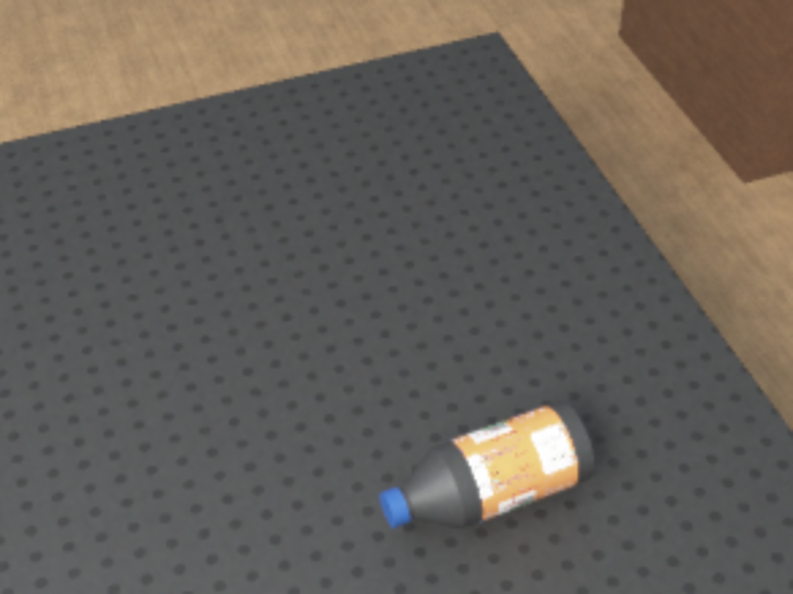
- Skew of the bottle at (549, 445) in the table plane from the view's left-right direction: 24°
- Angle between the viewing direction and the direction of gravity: 45°
